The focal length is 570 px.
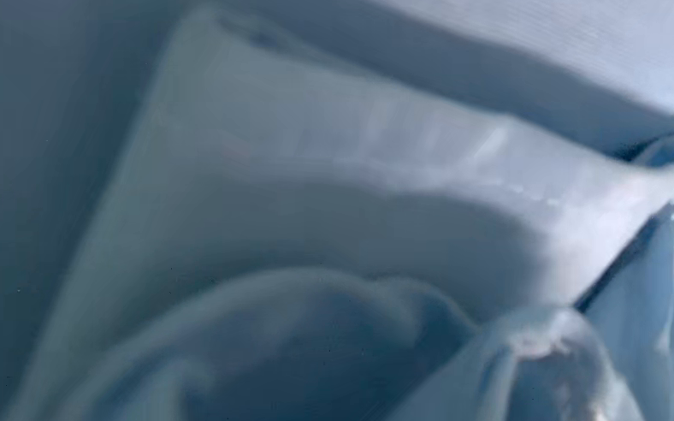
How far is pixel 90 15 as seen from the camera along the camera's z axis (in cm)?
5.7

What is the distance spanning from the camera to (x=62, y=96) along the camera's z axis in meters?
0.059

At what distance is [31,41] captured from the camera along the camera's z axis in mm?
57

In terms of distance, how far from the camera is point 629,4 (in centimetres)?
7.6

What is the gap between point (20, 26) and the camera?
5.6 cm

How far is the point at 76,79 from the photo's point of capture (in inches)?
2.31

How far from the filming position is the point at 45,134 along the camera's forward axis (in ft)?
0.198

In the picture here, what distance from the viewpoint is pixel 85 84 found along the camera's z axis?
0.059 m

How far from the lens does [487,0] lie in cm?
6.6
